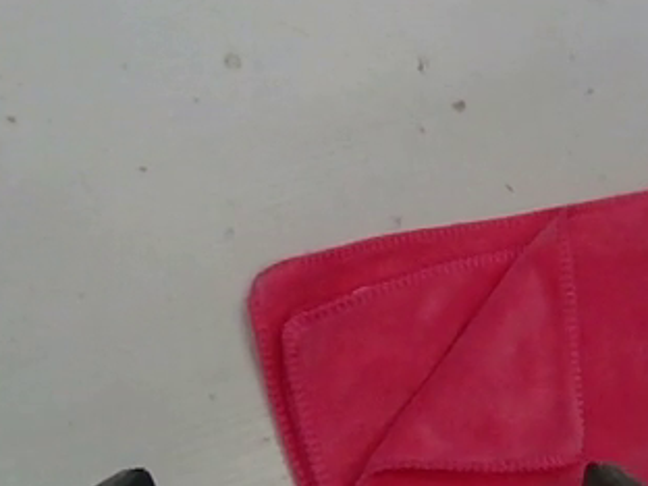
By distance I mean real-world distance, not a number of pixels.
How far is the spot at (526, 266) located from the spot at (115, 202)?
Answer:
0.182 m
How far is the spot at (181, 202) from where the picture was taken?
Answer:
0.361 m
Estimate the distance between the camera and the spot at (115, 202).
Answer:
0.358 m
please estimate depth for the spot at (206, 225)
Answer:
0.360 m
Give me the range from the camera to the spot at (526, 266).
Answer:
0.364 m
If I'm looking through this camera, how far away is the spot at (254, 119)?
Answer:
0.380 m
